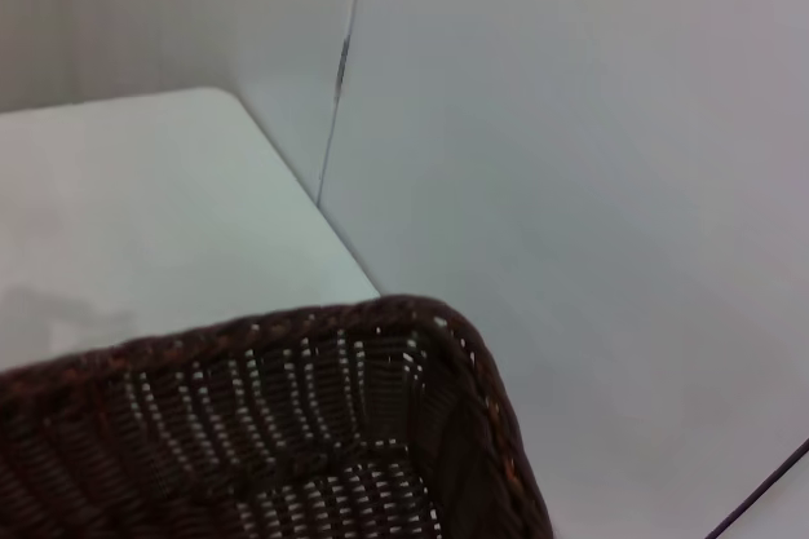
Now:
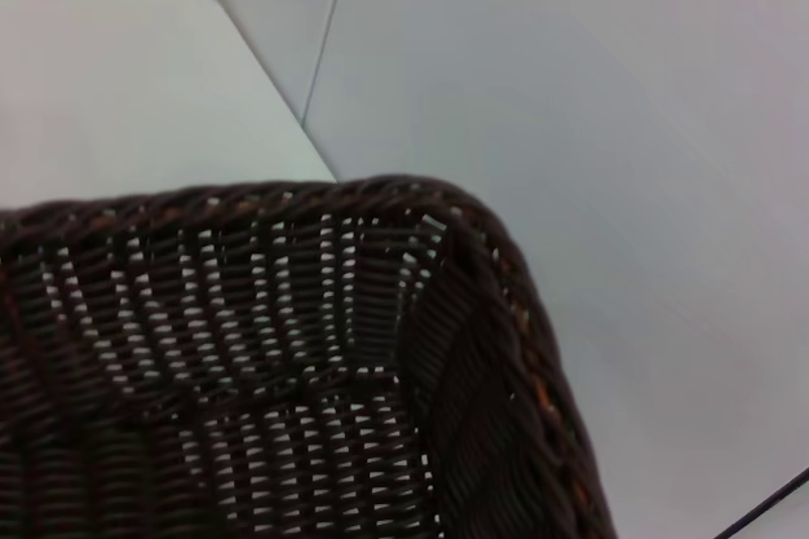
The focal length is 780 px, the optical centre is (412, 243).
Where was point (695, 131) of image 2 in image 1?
[635, 225]
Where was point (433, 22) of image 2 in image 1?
[421, 125]
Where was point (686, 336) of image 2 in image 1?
[646, 388]
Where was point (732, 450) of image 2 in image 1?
[690, 481]
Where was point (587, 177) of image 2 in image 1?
[556, 258]
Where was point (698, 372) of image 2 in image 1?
[658, 418]
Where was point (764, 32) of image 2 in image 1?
[676, 152]
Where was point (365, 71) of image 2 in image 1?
[367, 161]
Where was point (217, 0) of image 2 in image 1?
[233, 92]
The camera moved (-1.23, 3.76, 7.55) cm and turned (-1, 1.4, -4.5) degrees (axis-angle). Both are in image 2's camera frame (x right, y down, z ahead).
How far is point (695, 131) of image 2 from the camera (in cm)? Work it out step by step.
In image 1: (635, 225)
Lens distortion: small
Corrected for the turn = (635, 225) rotated by (1, -1.4, 4.5) degrees = (616, 228)
Disparity in y = 228 - 131 = 97 px
Pixels from centre = 228 - 243 = -15 px
Depth = (focal length × move down - pixels from centre × move ahead) / disparity = (780 × 3.76 - (-15) × 7.55) / 97 = (2932.8 - (-113.25)) / 97 = 3046.05 / 97 = 31.4 cm
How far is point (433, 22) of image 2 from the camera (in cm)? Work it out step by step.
In image 1: (421, 125)
Lens distortion: small
Corrected for the turn = (421, 125) rotated by (1, -1.4, 4.5) degrees = (412, 111)
Disparity in y = 111 - 22 = 89 px
Pixels from centre = 111 - 243 = -132 px
Depth = (focal length × move down - pixels from centre × move ahead) / disparity = (780 × 3.76 - (-132) × 7.55) / 89 = (2932.8 - (-996.6)) / 89 = 3929.4 / 89 = 44.2 cm
